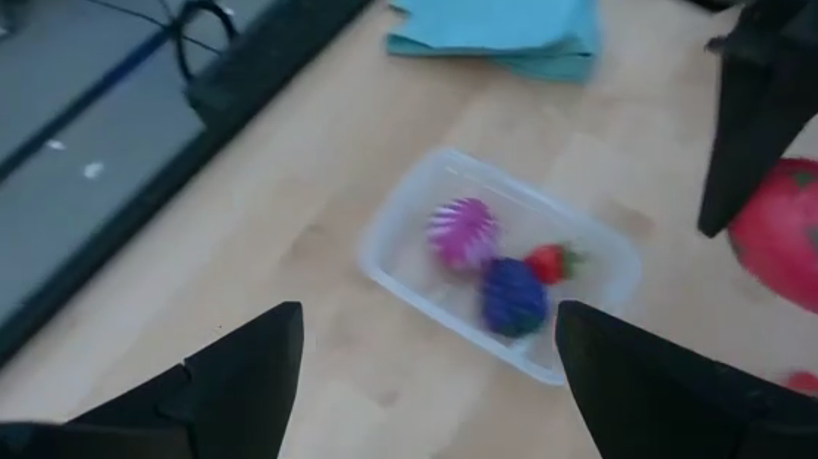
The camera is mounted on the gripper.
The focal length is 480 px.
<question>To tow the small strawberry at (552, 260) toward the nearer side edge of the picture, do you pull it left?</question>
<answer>no</answer>
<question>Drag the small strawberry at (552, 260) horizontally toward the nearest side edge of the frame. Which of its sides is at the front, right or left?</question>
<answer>right</answer>
